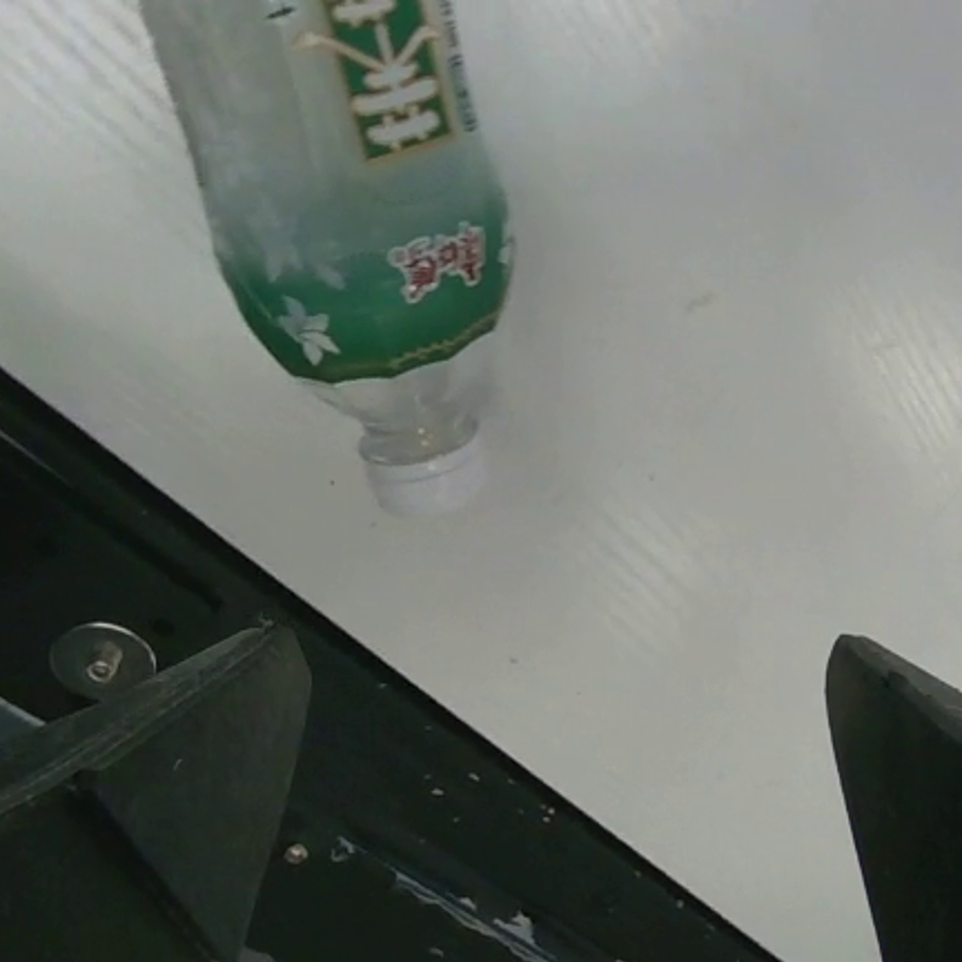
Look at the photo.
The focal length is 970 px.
Relative to the cap located at [430, 488], the gripper is on the right.
camera-frame move from the bottle located at [352, 194] to the cap located at [430, 488]: 0.01 m to the right, 0.05 m down and 0.06 m forward
